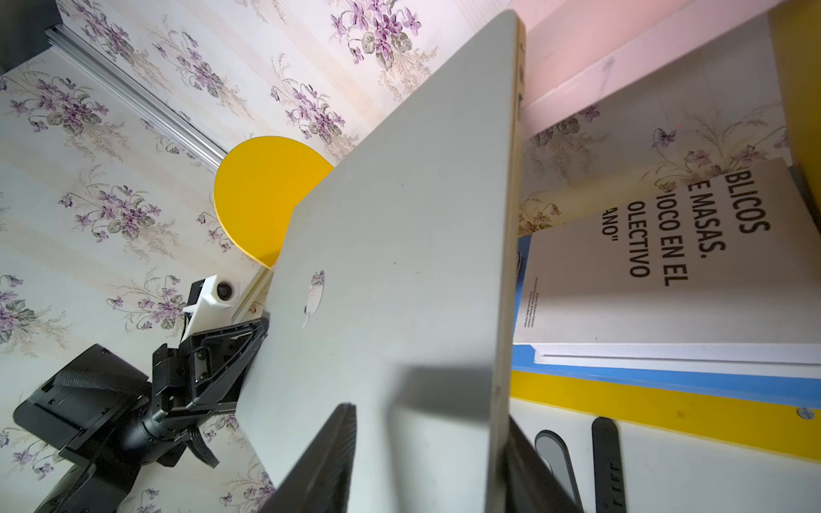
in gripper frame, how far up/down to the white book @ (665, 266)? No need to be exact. down: 0.03 m
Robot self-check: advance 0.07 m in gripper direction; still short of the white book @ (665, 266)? yes
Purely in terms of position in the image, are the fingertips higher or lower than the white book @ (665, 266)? lower
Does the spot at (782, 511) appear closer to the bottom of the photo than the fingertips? yes
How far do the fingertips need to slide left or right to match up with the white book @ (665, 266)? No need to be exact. right: 0.22 m
